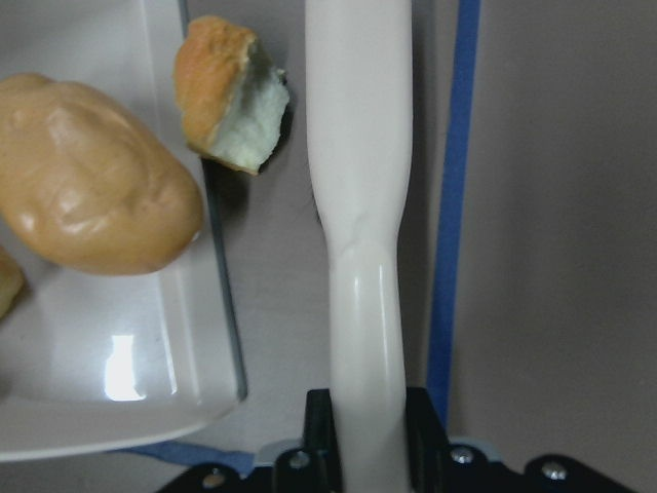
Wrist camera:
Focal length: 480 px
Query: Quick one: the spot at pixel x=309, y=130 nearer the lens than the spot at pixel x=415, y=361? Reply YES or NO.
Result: YES.
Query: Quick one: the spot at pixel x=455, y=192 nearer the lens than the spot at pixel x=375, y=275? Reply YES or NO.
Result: NO.
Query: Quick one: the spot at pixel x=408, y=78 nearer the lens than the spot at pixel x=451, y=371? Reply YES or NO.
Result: YES.
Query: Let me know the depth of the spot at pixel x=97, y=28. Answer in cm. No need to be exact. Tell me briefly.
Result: About 24 centimetres.
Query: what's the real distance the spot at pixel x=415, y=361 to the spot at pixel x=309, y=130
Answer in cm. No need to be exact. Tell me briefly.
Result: Around 11 centimetres, point to point.
